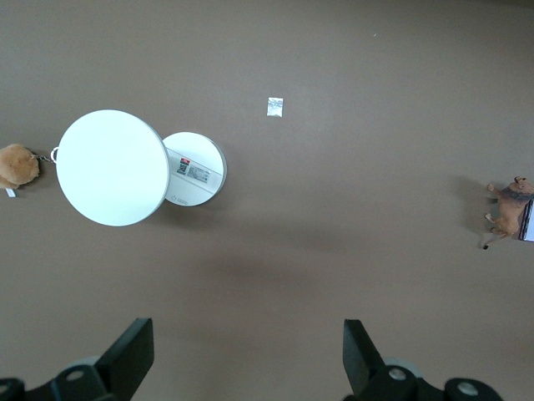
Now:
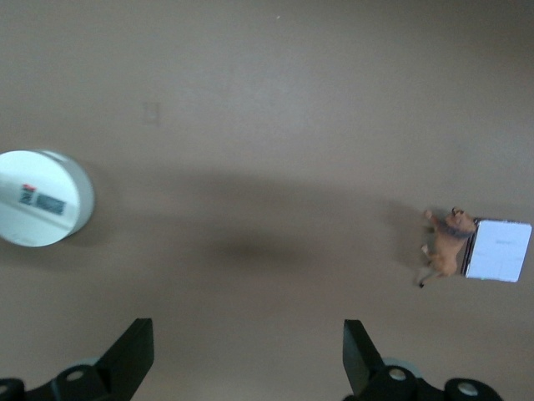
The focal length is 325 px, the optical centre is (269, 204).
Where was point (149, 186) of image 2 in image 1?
[270, 163]
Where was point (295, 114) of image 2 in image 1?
[385, 108]
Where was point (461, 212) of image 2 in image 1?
[523, 179]
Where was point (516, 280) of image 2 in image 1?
out of view
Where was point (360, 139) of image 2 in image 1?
[436, 127]
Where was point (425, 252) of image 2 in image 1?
[489, 219]
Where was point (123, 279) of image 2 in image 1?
[244, 238]
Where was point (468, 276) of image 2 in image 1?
[526, 239]
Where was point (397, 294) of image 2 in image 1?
[465, 255]
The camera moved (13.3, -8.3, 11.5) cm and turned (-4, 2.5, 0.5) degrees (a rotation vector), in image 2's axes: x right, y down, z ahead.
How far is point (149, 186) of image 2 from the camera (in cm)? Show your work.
Match in image 1: (270, 163)
Lens distortion: small
With the camera's turn undone = (270, 163) rotated by (4, -2.5, -0.5) degrees = (255, 140)
Parallax in x = 255 − 149 = 106 px
Pixels from centre = 255 − 269 = -14 px
Depth = (focal length × move right − pixels from centre × move ahead) / parallax = (325 × 13.3 − (-14) × 11.5) / 106 = (4322.5 − (-161)) / 106 = 4483.5 / 106 = 42.3 cm
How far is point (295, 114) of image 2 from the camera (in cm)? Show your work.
Match in image 1: (385, 108)
Lens distortion: small
With the camera's turn undone = (385, 108) rotated by (4, -2.5, -0.5) degrees = (371, 83)
Parallax in x = 371 − 295 = 76 px
Pixels from centre = 371 − 269 = 102 px
Depth = (focal length × move right − pixels from centre × move ahead) / parallax = (325 × 13.3 − 102 × 11.5) / 76 = (4322.5 − 1173) / 76 = 3149.5 / 76 = 41.4 cm
